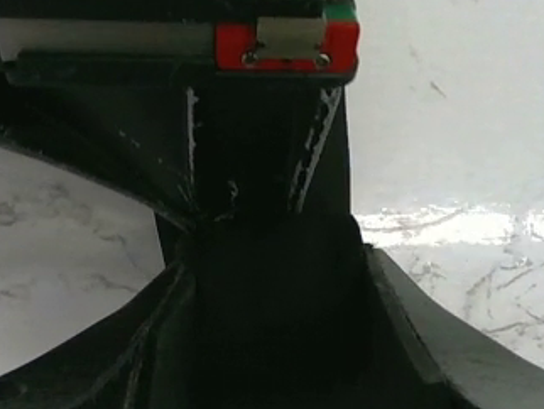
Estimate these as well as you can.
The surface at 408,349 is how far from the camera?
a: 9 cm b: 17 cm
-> a: 9 cm
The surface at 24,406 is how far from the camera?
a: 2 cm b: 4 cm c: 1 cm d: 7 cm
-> d: 7 cm
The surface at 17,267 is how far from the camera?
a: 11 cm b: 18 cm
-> b: 18 cm
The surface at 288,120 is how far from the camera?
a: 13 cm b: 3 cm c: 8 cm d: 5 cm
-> a: 13 cm
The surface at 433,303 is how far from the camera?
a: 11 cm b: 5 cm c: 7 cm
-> a: 11 cm
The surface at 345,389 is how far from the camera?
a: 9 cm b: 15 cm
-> b: 15 cm
